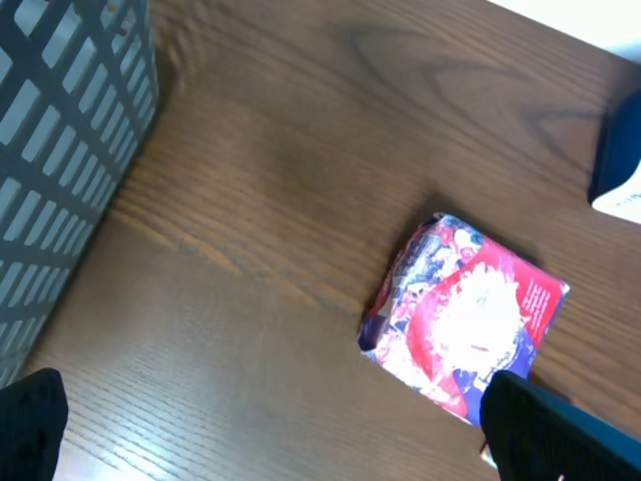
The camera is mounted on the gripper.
How far in the gripper's pointing direction does the red-purple packet at [461, 314] lie beyond the fingertips?
[A] 19.5cm
[B] 41.7cm
[C] 13.3cm
[D] 28.5cm
[A]
How far apart sideways are the gripper tips and the red-purple packet at [461, 314], and in what direction?
[A] right: 14.1cm
[B] left: 14.1cm
[A]
